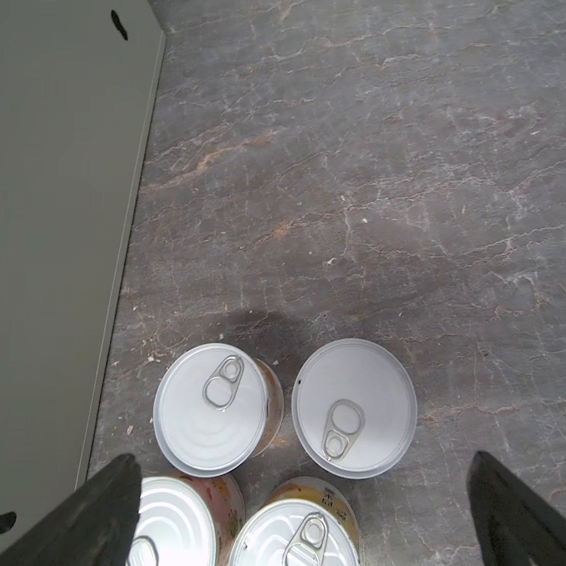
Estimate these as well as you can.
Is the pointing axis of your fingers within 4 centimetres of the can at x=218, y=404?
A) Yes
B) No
B) No
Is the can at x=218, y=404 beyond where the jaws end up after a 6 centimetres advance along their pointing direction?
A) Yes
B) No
A) Yes
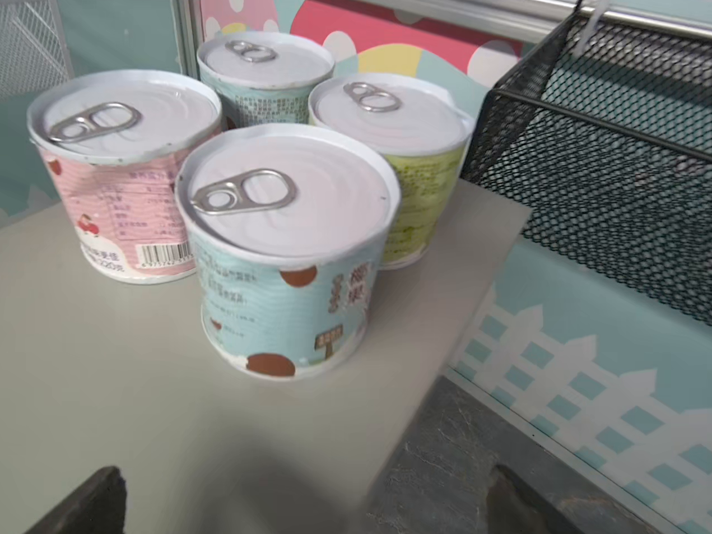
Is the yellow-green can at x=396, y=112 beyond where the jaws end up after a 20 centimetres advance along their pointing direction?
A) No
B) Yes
A) No
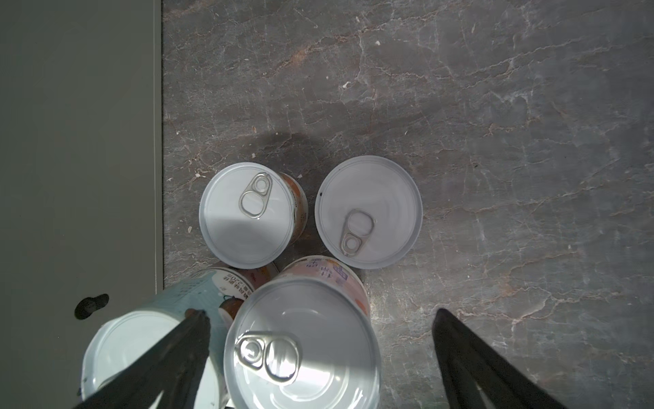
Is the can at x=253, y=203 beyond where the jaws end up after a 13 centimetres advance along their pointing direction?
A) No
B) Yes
A) No
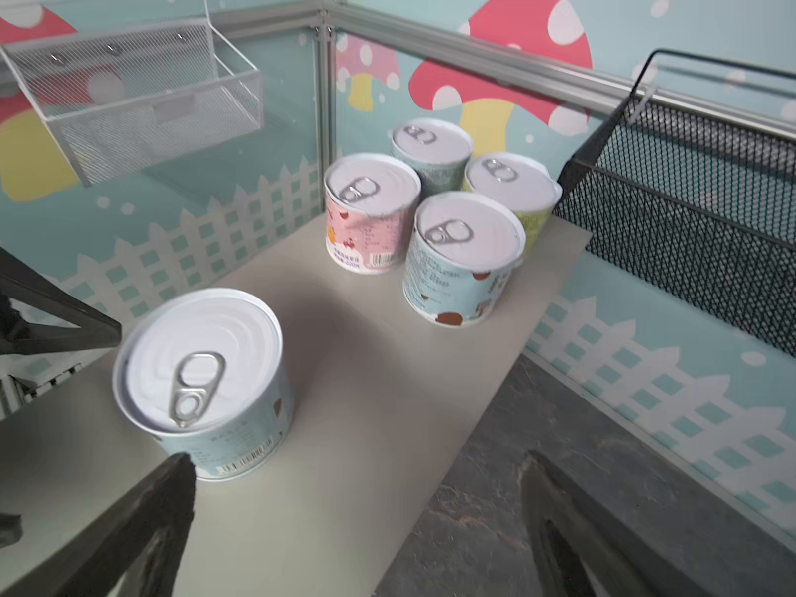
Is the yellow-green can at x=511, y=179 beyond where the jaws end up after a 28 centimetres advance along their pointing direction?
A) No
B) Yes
A) No
